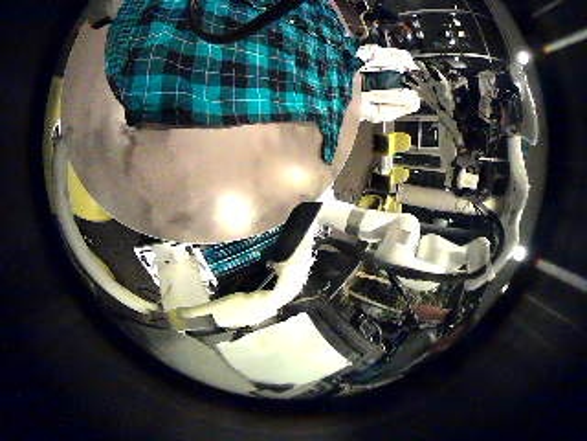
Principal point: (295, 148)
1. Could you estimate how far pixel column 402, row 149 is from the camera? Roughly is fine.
It's 2.6 meters away.
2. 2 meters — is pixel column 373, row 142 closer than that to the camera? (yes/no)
no
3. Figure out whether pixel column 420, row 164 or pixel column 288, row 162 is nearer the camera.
That would be pixel column 288, row 162.
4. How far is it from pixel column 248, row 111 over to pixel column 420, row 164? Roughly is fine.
My estimate is 4.6 meters.
